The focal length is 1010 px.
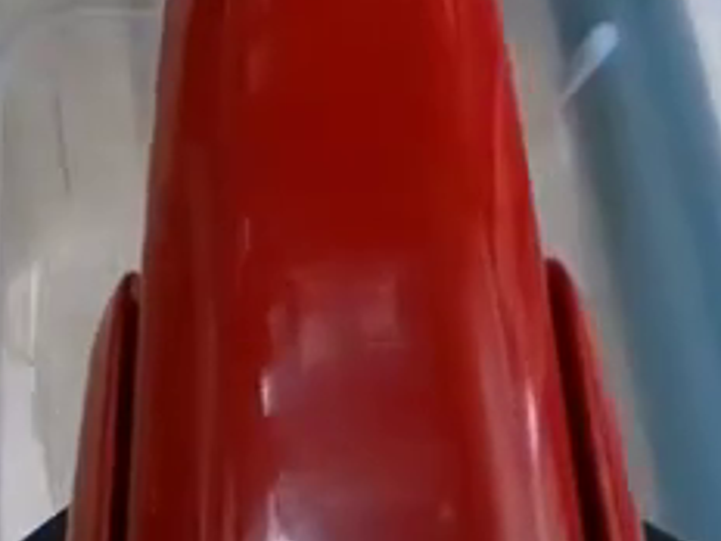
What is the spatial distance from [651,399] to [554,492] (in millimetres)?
141

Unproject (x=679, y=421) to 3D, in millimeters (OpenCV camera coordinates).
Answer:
(62, 30, 202)

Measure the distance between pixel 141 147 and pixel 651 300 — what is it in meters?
0.108

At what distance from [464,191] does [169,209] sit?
0.94 inches

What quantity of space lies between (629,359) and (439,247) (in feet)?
0.460

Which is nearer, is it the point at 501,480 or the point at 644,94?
the point at 501,480

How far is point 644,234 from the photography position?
0.690 feet

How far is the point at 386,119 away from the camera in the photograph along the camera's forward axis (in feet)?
0.277

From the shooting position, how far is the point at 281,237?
0.078 meters

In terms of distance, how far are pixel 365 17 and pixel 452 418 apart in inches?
1.44

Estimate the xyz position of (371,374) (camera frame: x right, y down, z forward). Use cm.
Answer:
(0.1, 0.8, 7.3)

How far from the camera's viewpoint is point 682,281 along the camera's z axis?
8.01 inches

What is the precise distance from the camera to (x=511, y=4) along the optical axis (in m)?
0.231

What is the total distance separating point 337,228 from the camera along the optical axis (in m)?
0.079

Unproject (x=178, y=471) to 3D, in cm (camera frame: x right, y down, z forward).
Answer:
(-1.3, 1.4, 6.9)

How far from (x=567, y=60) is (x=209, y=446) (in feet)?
0.578

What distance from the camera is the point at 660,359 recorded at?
20.6 cm

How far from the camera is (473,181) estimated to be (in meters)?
0.083

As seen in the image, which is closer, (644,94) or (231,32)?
(231,32)

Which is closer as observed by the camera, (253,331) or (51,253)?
(253,331)

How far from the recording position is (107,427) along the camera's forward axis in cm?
7.7
